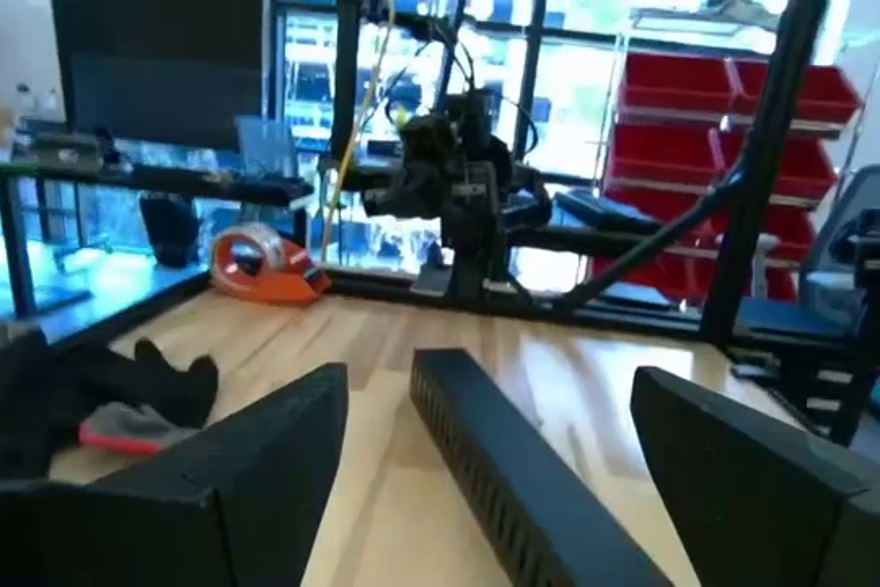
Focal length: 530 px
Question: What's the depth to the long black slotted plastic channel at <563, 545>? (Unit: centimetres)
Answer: 27

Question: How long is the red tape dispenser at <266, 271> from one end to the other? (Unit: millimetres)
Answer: 146

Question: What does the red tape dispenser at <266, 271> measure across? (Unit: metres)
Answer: 0.10

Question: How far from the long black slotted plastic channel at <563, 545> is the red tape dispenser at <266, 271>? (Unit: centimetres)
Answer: 55

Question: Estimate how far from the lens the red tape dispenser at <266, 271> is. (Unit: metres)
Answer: 0.70

